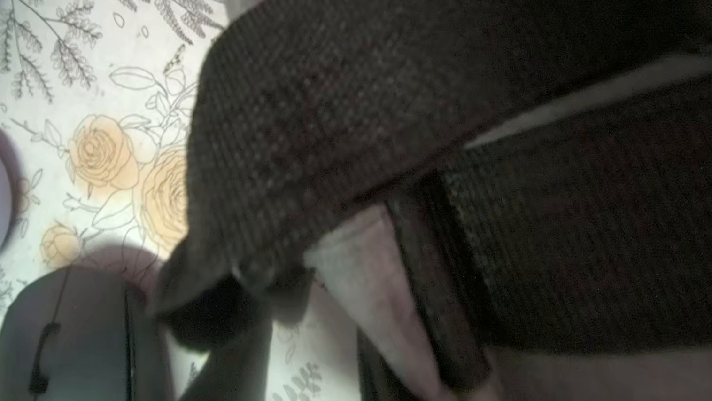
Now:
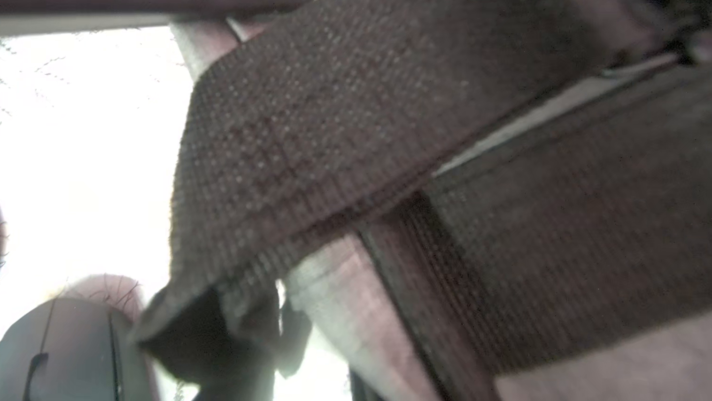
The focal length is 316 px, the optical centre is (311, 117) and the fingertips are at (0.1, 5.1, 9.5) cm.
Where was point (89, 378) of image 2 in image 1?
[101, 355]
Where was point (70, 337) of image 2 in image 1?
[83, 309]
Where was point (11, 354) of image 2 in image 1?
[22, 320]
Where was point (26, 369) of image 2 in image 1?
[37, 338]
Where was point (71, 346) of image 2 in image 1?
[84, 319]
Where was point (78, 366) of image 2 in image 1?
[91, 341]
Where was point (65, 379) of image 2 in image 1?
[76, 352]
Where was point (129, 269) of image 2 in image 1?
[149, 242]
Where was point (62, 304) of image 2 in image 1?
[76, 273]
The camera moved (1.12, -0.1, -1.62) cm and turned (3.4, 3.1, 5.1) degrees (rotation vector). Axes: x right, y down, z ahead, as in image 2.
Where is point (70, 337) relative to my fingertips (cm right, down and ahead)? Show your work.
In image 1: (83, 309)
Lens distortion: small, but non-square pixels can throw off triangulation
Depth ≈ 11.4 cm
Right of the camera ≈ -8.7 cm
Down from the camera ≈ 7.4 cm
From the fingertips = (right, down, depth) - fingertips = (-8.7, 7.4, 11.4) - (0.1, 5.1, 9.5) = (-8.8, 2.3, 1.9) cm
Would closing now pinch that exact spot? no
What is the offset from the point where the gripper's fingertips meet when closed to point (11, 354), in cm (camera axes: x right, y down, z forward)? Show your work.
In image 1: (22, 320)
Lens distortion: small
Corrected for the turn = (22, 320) rotated by (-3.4, -3.1, -5.1) degrees = (-3, 388)
Parallax in y = 388 - 354 = 34 px
Pixels from centre = 388 - 117 = 271 px
Depth = (focal length × move down - pixels from centre × move ahead) / parallax = (316 × (-0.1) - 271 × (-1.62)) / 34 = (-31.6 - (-439.02)) / 34 = 407.42 / 34 = 12.0 cm
Right of the camera ≈ -11.4 cm
Down from the camera ≈ 8.4 cm
From the fingertips = (right, down, depth) - fingertips = (-11.4, 8.4, 12.0) - (0.1, 5.1, 9.5) = (-11.5, 3.3, 2.5) cm
Would closing now pinch that exact spot? no
